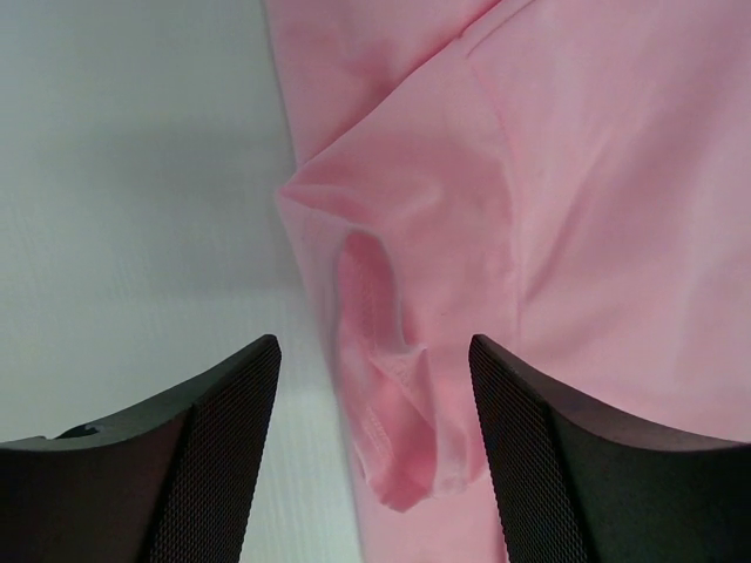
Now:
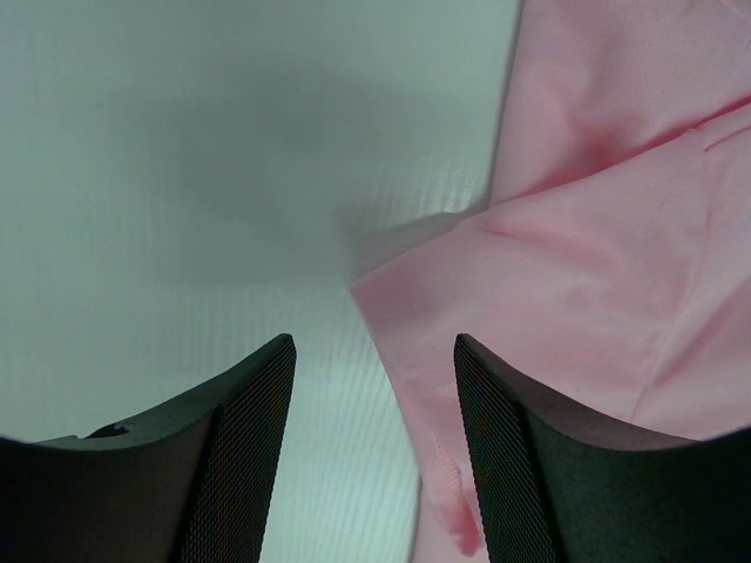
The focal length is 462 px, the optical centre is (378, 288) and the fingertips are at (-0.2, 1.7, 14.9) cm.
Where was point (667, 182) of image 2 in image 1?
[445, 95]
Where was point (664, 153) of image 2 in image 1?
[430, 68]
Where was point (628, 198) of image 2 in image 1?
[415, 121]
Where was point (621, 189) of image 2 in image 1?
[405, 113]
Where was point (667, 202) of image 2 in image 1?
[453, 114]
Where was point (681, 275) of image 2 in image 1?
[500, 182]
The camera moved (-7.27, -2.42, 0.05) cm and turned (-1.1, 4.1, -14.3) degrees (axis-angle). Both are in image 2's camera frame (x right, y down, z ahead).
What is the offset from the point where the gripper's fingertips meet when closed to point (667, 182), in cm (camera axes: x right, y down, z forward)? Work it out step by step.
Match in image 1: (445, 95)
Lens distortion: small
Without the rotation = (445, 95) rotated by (1.1, -4.1, 14.3) degrees = (459, 105)
Shift in x = 459 - 667 = -208 px
Pixels from centre = 459 - 378 = 81 px
Depth = (focal length * move right - pixels from centre * move ahead) / shift = (462 * (-7.27) - 81 * 0.05) / (-208) = (-3358.74 - 4.05) / (-208) = -3362.79 / (-208) = 16.2 cm
Right of the camera: about 10.3 cm
Down from the camera: about -3.8 cm
From the fingertips = (right, down, depth) - fingertips = (10.3, -3.8, 16.2) - (-0.2, 1.7, 14.9) = (10.5, -5.5, 1.3) cm
Would the fingertips close on that exact spot? no
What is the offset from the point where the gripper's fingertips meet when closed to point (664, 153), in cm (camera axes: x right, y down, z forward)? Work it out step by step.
Match in image 1: (430, 68)
Lens distortion: small
Without the rotation = (430, 68) rotated by (1.1, -4.1, 14.3) degrees = (451, 75)
Shift in x = 451 - 664 = -213 px
Pixels from centre = 451 - 378 = 73 px
Depth = (focal length * move right - pixels from centre * move ahead) / shift = (462 * (-7.27) - 73 * 0.05) / (-213) = (-3358.74 - 3.65) / (-213) = -3362.39 / (-213) = 15.8 cm
Right of the camera = (x - centre x) * depth / focal length = (664 - 378) * 15.8 / 462 = 9.8 cm
Down from the camera = (y - centre y) * depth / focal length = (153 - 288) * 15.8 / 462 = -4.6 cm
From the fingertips = (right, down, depth) - fingertips = (9.8, -4.6, 15.8) - (-0.2, 1.7, 14.9) = (10.0, -6.3, 0.9) cm
Would the fingertips close on that exact spot? no
